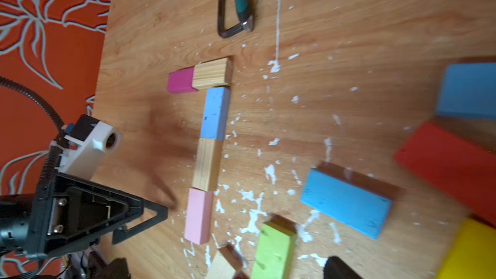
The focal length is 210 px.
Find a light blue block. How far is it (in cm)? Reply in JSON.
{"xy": [215, 113], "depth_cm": 25.9}
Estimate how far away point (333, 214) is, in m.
0.165
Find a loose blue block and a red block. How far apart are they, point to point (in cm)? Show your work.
Loose blue block: pixel (345, 206), depth ~ 16.0 cm
Red block: pixel (465, 167), depth ~ 12.2 cm
Offset across the image ~ 5.8 cm
Depth offset = 16.0 - 12.2 = 3.8 cm
Straight-line distance = sqrt(offset across the image**2 + depth offset**2) = sqrt(5.8**2 + 3.8**2) = 6.9 cm
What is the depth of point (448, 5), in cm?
14.7
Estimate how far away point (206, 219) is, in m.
0.258
